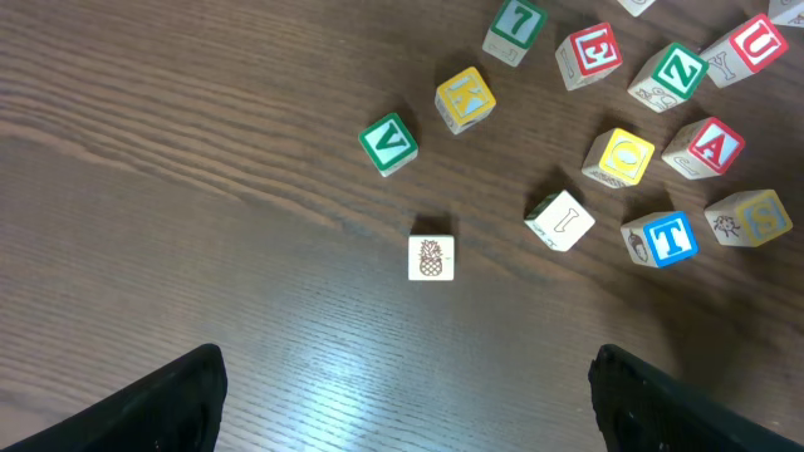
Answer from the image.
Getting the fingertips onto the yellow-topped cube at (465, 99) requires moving 1.6 inches to the right, 1.1 inches up and 8.3 inches forward.
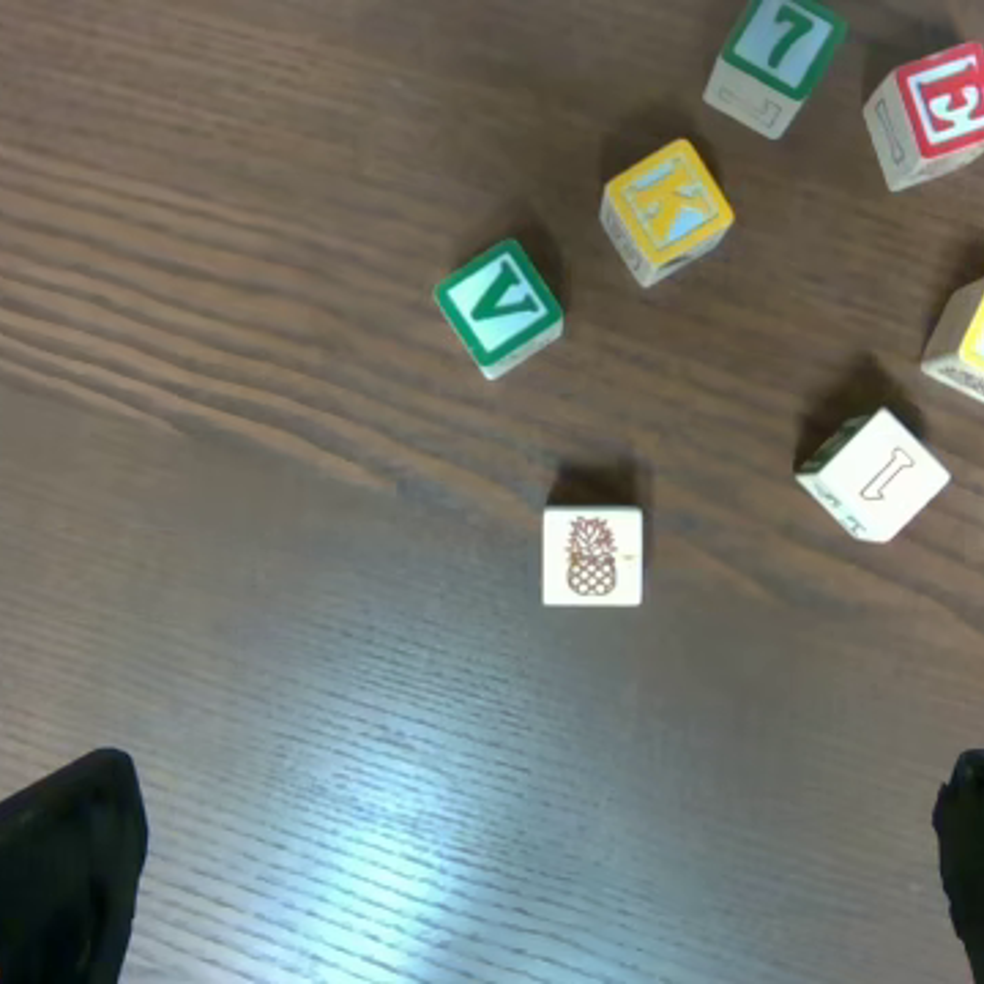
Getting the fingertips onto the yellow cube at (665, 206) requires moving 1.6 inches to the right, 1.2 inches up and 8.3 inches forward.
